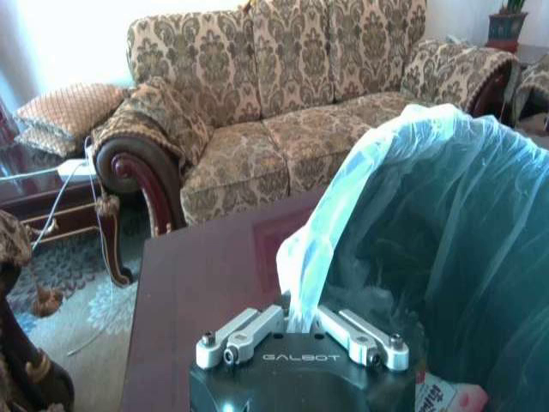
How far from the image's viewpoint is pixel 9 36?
64.57 inches

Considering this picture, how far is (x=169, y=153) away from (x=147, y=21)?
0.712 metres

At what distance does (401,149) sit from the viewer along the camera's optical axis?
0.735 ft

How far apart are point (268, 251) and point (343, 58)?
4.784 ft

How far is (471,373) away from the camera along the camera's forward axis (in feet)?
0.916

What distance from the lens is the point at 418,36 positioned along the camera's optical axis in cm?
200.3

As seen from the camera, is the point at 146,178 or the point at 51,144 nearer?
the point at 146,178

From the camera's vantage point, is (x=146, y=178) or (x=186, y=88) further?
(x=186, y=88)

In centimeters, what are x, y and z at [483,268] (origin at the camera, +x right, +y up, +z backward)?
(19.6, -4.3, -26.4)

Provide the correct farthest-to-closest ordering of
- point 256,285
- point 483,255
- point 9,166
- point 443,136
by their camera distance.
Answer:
point 9,166, point 256,285, point 483,255, point 443,136

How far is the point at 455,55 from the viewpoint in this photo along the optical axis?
5.637 feet

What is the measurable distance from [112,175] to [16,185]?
1.702ft

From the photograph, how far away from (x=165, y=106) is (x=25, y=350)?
2.899 feet

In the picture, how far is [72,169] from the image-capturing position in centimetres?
131.7

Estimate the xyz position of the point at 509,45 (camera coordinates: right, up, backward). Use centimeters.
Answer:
(193.9, 102.5, -232.3)

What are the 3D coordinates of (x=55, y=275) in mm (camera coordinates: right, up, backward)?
(-1337, -302, -1649)

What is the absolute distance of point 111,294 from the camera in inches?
58.74

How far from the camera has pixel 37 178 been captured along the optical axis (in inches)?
52.56

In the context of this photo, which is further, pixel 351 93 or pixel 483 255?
pixel 351 93

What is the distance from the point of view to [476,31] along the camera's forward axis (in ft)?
8.171

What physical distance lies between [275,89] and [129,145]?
3.190 ft

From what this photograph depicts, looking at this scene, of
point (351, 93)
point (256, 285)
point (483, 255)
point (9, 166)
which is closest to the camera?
point (483, 255)

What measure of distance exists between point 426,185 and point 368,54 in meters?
1.902
